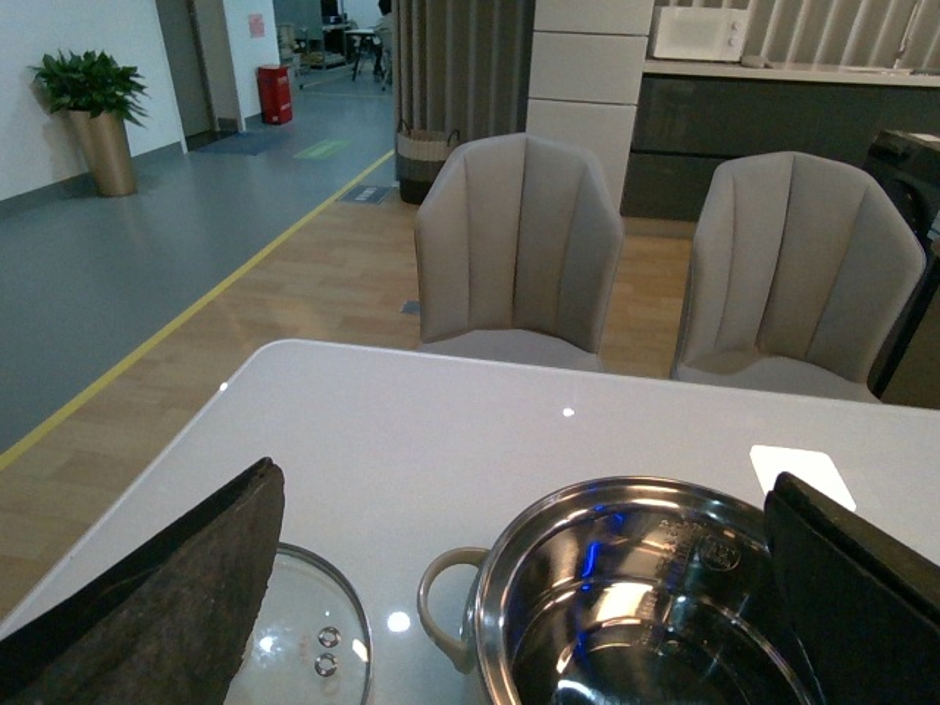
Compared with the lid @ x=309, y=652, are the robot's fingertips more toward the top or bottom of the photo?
Top.
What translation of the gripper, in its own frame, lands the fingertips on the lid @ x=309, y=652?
Left 132 millimetres, down 353 millimetres and forward 202 millimetres.
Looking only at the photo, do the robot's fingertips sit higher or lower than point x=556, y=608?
Higher.
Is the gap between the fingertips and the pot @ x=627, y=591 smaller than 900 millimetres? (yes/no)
Yes.
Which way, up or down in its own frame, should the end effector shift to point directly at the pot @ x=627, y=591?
Down.
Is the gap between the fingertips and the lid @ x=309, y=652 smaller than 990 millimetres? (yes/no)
Yes.
